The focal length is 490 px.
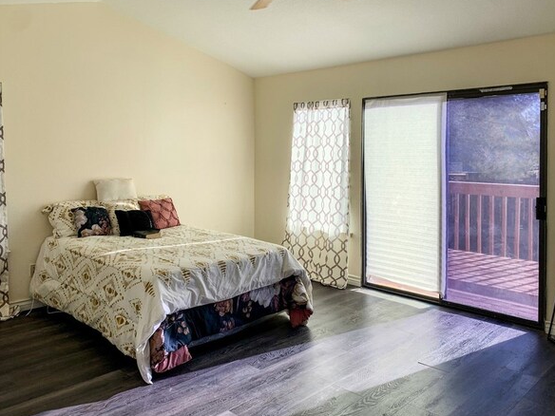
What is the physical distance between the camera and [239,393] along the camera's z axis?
2832 mm

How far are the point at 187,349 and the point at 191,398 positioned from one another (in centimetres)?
46

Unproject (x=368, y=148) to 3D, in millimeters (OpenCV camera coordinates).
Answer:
(933, -611, 5019)

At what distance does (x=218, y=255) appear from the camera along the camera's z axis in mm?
3604

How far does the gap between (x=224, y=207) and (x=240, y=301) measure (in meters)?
2.42

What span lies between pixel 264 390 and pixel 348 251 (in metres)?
2.53

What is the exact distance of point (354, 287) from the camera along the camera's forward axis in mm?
5161

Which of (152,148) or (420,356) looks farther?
(152,148)

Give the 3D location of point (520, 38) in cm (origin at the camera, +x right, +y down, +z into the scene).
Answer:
(192, -134, 388)

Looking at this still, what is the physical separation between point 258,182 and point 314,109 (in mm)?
1297

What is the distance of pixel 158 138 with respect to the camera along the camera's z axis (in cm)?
521

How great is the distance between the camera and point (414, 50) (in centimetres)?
446

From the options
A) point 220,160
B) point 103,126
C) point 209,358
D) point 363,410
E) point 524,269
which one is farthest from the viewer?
point 220,160

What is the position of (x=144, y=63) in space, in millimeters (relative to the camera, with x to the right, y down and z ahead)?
(-1379, -1507, 5053)

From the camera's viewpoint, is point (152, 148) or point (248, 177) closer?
point (152, 148)

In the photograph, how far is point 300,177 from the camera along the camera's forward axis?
556 centimetres

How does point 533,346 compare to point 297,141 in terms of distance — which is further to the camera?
point 297,141

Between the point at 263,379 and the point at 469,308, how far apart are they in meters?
2.23

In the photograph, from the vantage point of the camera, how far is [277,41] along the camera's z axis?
4.82m

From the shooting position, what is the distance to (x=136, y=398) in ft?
9.12

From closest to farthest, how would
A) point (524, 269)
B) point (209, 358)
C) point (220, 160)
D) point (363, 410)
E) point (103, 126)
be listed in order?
1. point (363, 410)
2. point (209, 358)
3. point (524, 269)
4. point (103, 126)
5. point (220, 160)

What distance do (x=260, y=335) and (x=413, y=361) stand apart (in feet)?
3.78

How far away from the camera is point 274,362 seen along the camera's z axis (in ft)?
10.7
